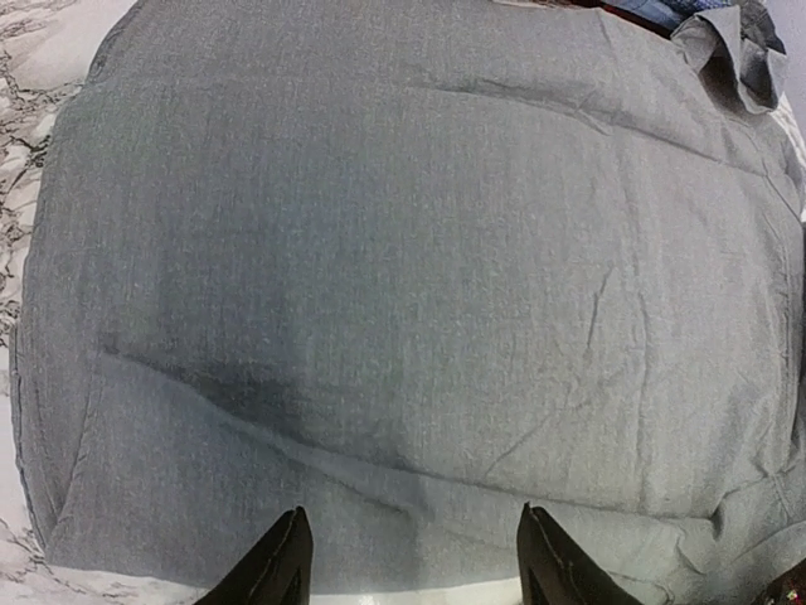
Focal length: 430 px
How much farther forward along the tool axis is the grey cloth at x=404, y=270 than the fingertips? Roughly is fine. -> Approximately 120 millimetres.
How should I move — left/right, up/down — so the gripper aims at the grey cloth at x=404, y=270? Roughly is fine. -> That's 4 millimetres to the left and 24 millimetres up.
